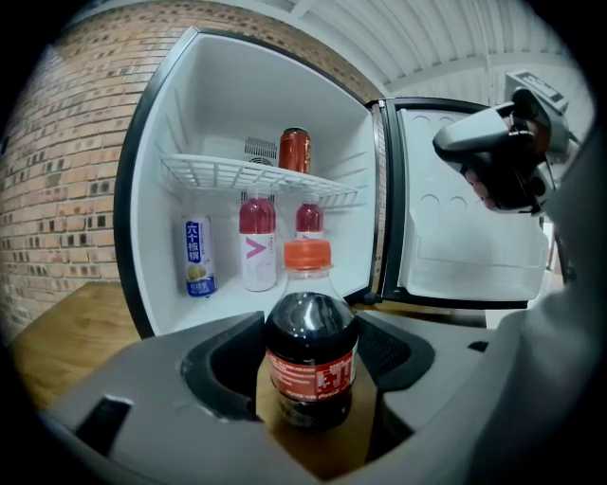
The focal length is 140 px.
Find a bottle and give the pixel.
x=310, y=326
Using depth, how far is the spot at x=172, y=232 from the spot at x=395, y=308?
Around 19 inches.
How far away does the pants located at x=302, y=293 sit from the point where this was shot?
Can't see any pants.
What's the depth to the spot at x=187, y=298?
Around 7 inches.
Is a blue-and-white can visible? (yes/no)
Yes.
Find a red can. Give the pixel, then the depth in inches.
x=296, y=150, 10 inches
